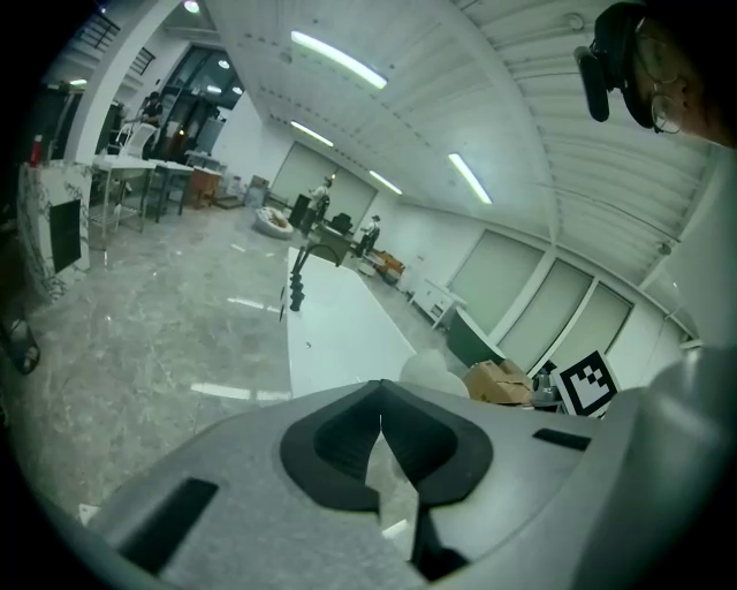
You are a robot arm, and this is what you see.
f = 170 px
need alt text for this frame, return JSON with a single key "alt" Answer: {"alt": "Fisheye view over a gripper's dark jaws toward a long white table in a bright room with a shiny grey floor, with several people in view"}
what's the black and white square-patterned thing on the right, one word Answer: marker
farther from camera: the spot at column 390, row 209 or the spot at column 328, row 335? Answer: spot at column 390, row 209
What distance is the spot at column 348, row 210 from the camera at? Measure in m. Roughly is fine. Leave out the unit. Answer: 6.0
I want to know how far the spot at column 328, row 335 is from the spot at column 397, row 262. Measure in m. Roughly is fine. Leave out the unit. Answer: 4.1
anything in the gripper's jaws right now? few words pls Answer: No, nothing held
